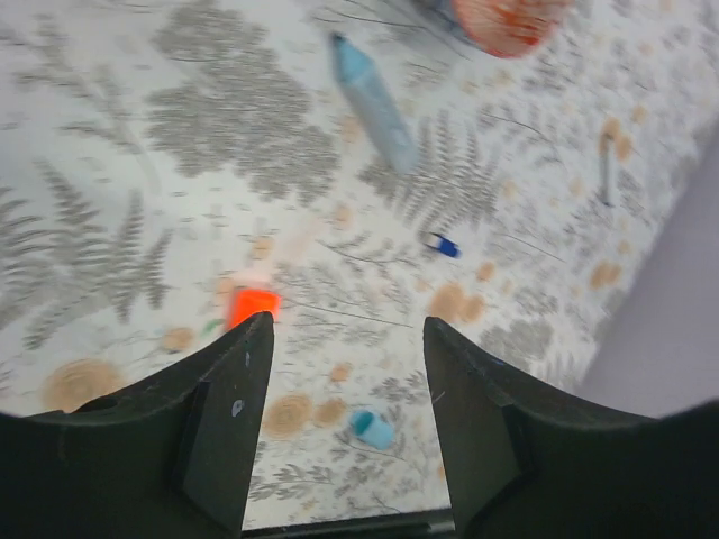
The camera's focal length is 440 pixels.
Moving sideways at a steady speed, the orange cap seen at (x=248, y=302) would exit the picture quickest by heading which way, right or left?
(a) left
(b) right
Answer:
a
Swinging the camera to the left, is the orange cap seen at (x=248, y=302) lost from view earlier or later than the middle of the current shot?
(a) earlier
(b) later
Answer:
b
